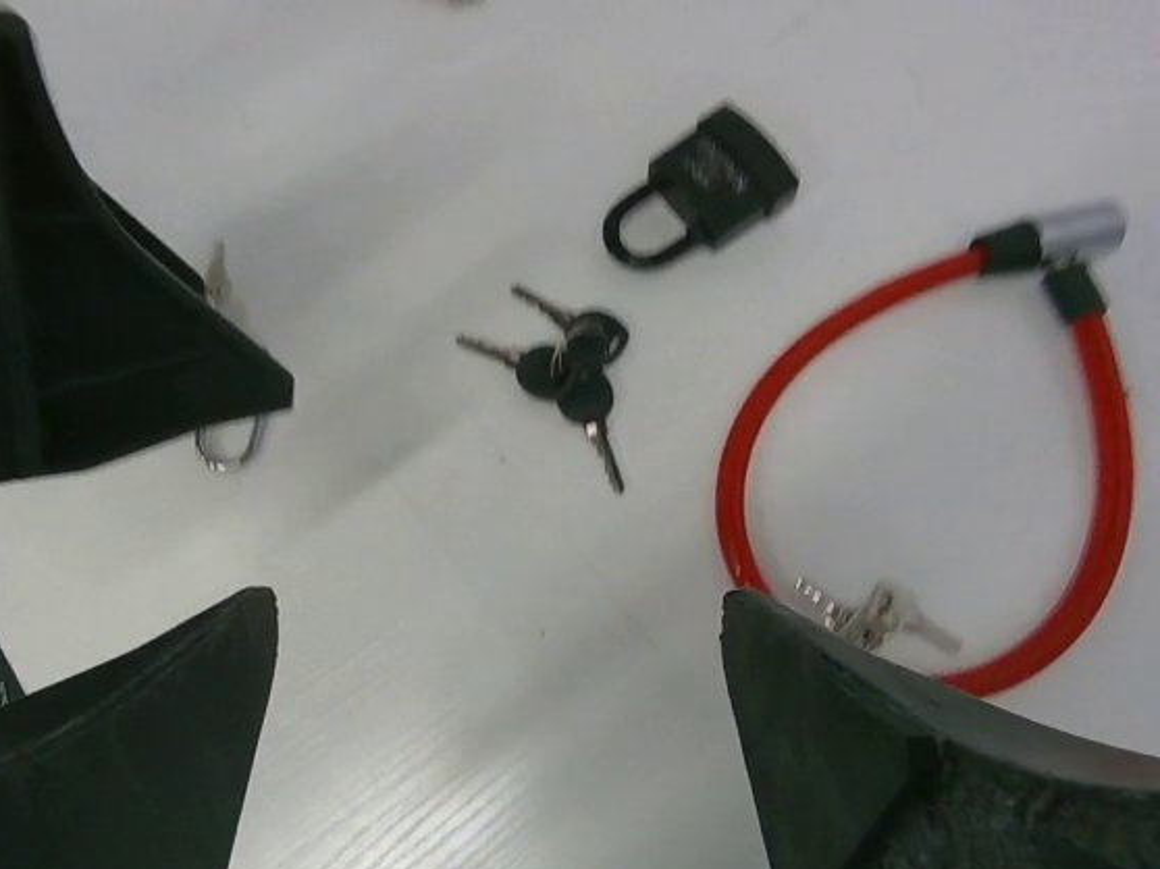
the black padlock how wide 5.3 centimetres
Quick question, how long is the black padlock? 8.7 centimetres
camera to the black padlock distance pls 37.4 centimetres
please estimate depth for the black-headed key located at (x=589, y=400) 37.2 centimetres
